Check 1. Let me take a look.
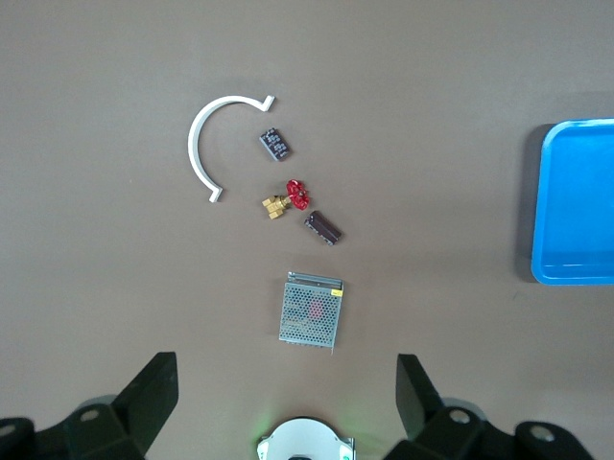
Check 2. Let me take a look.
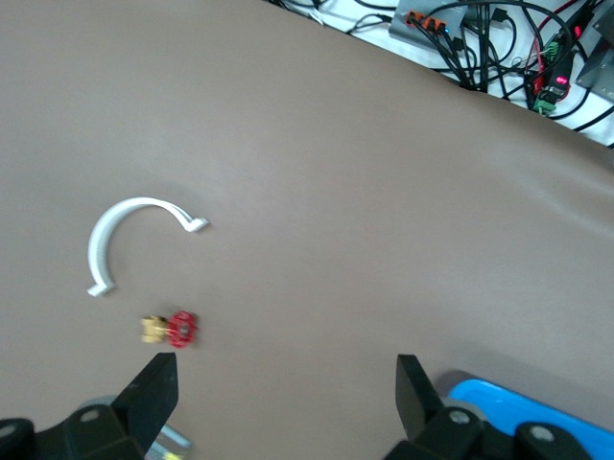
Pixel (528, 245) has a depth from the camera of 53.6 cm.
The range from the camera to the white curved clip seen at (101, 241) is 55.3 cm.
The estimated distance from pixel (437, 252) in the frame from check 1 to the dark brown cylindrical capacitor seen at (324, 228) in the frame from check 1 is 20.1 cm.
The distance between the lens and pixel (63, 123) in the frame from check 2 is 57.5 cm.
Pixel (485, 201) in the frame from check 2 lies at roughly 54.1 cm from the camera.
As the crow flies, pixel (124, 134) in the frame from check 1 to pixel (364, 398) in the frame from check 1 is 65.0 cm.
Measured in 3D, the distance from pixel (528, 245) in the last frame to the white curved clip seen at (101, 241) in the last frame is 63.0 cm.
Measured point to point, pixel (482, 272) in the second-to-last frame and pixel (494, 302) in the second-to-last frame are 6.1 cm apart.
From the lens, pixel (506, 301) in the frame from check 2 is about 53.6 cm away.
